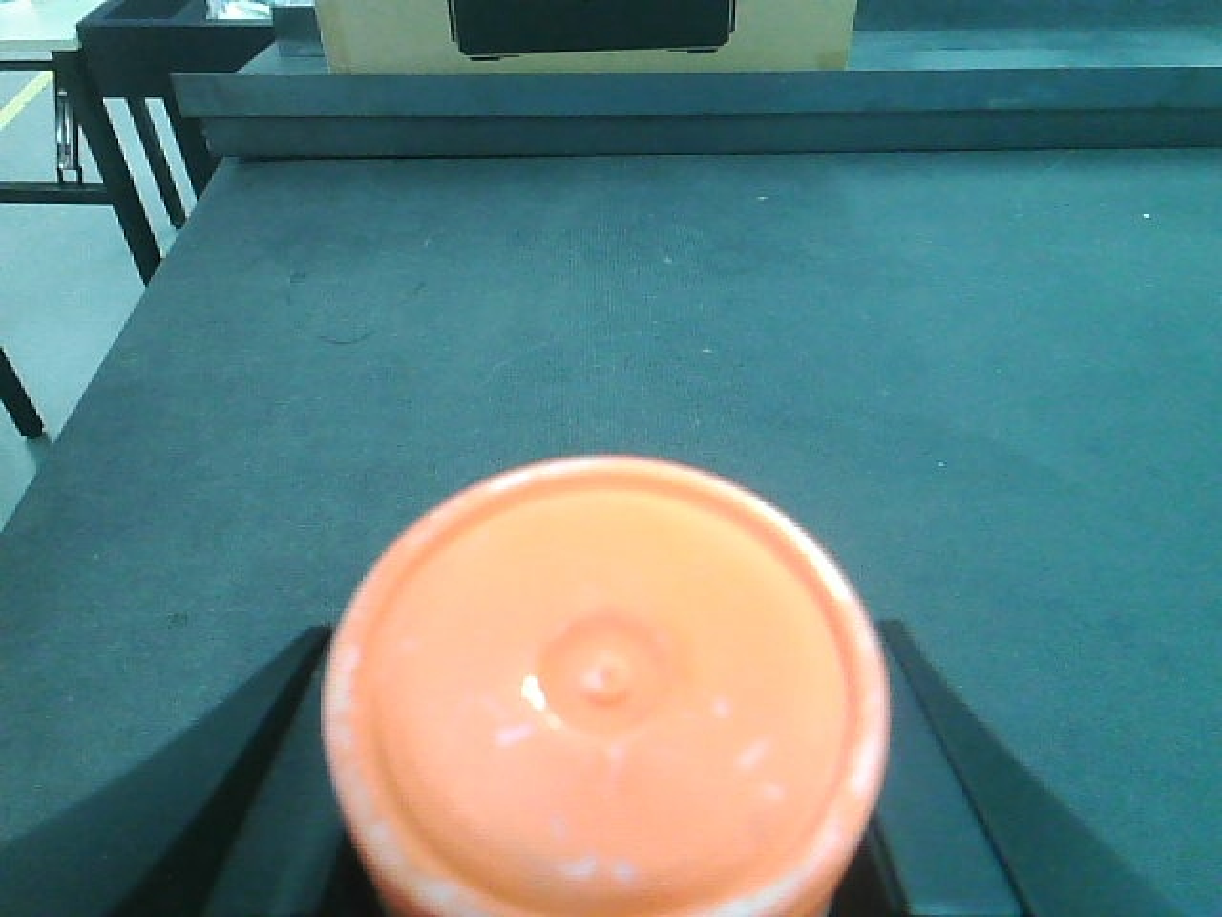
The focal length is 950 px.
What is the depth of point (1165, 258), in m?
0.74
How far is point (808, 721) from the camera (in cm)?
8.2
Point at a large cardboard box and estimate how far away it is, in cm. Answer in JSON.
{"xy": [371, 37], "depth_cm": 79.0}
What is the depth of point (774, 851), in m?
0.07
